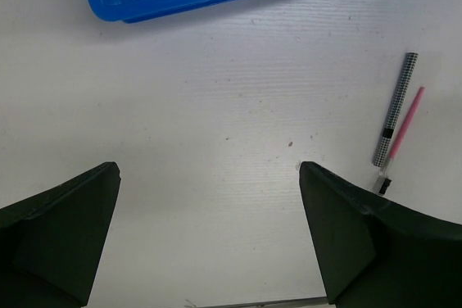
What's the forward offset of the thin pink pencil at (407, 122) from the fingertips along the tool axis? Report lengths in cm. Around 15.2 centimeters forward.
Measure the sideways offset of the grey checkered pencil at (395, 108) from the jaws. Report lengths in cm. Something like 20.2 centimeters to the right.
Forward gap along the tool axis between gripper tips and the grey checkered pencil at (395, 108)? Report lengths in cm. Estimated 16.2 centimeters.
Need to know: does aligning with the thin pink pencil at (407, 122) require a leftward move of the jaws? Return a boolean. False
